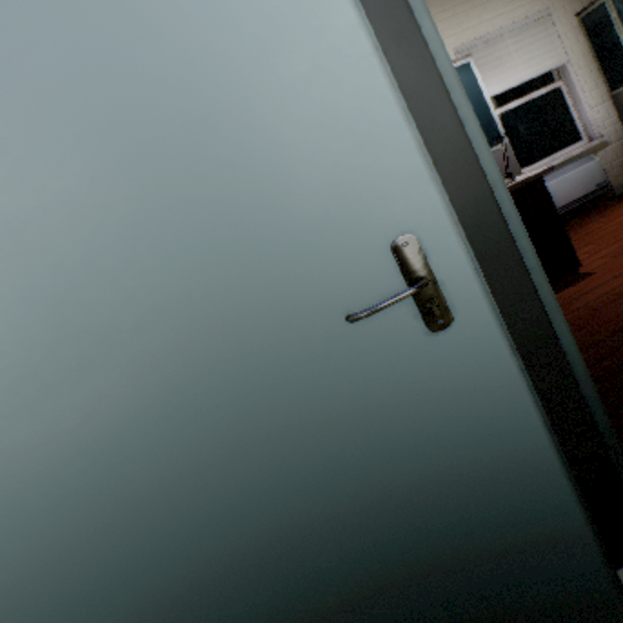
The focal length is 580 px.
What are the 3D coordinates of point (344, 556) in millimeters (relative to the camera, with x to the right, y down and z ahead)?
(76, 531, 1309)

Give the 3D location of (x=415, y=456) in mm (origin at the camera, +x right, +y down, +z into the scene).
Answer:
(232, 316, 1299)

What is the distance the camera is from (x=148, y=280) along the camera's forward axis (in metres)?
1.22

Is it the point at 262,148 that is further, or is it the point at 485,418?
the point at 485,418

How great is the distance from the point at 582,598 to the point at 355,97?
1.25m

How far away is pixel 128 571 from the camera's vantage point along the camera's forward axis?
1.28 meters

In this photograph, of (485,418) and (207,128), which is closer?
(207,128)

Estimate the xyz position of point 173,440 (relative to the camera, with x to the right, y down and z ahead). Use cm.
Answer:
(-29, 27, 126)

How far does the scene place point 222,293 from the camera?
1.23 metres

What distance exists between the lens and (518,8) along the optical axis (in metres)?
6.67

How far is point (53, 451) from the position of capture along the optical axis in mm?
1241

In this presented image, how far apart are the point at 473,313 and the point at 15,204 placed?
98 centimetres

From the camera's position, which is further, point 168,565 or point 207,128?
point 168,565

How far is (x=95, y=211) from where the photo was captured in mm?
1200

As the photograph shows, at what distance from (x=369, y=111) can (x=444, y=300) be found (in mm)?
439

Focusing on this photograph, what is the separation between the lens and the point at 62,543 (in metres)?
1.26

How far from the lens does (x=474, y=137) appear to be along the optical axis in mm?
1483

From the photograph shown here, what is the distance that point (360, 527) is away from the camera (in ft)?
4.28

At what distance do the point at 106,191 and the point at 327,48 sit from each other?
55 centimetres

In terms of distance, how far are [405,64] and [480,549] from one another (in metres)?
1.17

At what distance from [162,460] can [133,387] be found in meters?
0.17
